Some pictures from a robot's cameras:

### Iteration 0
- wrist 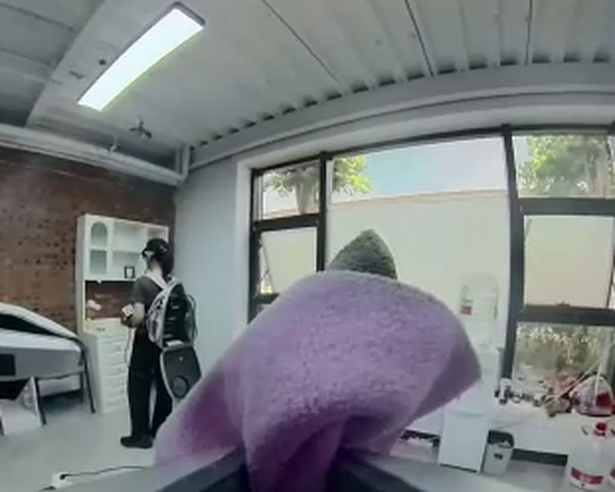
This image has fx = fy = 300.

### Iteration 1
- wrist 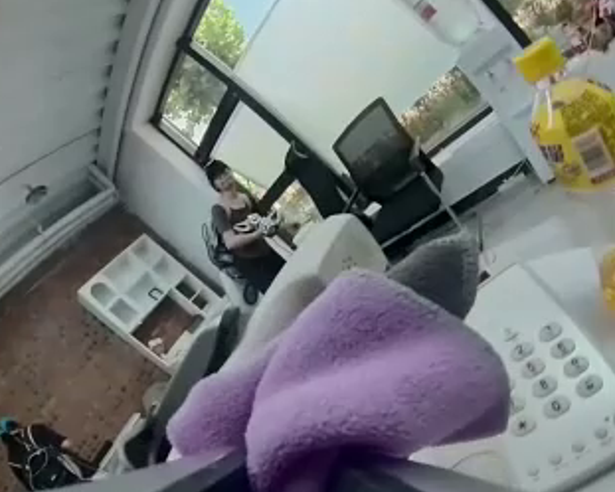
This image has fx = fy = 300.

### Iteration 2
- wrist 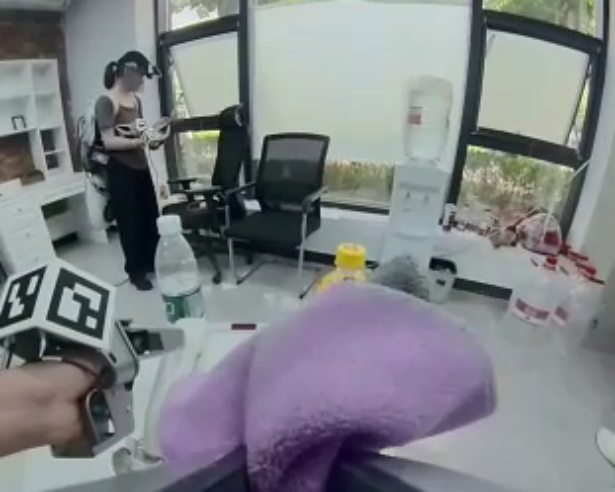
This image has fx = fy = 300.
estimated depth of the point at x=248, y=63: 2.36 metres
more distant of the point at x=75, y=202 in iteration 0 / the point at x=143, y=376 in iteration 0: the point at x=75, y=202 in iteration 0
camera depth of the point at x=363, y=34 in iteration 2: 2.09 metres
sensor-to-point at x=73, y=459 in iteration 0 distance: 1.42 metres
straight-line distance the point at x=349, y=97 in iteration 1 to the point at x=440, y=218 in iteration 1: 1.16 metres
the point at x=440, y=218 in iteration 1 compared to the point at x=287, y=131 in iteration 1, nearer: the point at x=440, y=218 in iteration 1
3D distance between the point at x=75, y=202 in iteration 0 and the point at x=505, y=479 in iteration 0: 4.60 metres
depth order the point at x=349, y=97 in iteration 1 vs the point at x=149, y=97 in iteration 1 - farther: the point at x=149, y=97 in iteration 1
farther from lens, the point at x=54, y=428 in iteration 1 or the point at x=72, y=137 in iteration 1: the point at x=72, y=137 in iteration 1
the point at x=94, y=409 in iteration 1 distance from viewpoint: 2.24 metres
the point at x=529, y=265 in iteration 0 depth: 2.10 metres
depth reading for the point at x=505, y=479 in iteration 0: 1.39 metres
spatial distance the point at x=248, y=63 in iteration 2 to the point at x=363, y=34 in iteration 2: 0.94 metres
